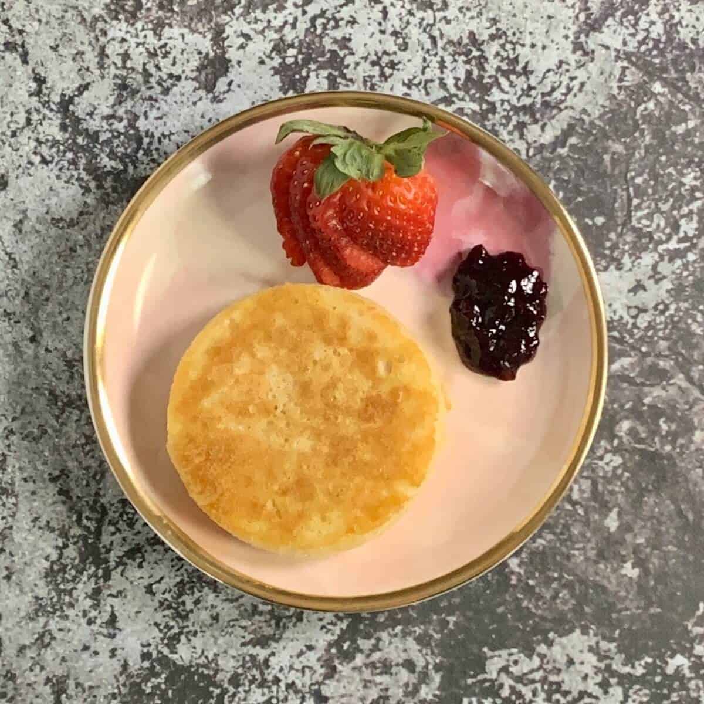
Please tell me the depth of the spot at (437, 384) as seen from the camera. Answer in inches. It's roughly 16.2 inches from the lens.
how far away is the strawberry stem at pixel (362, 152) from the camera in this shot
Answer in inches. Looks like 14.9 inches.
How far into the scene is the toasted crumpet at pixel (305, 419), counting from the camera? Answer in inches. It's about 15.8 inches away.
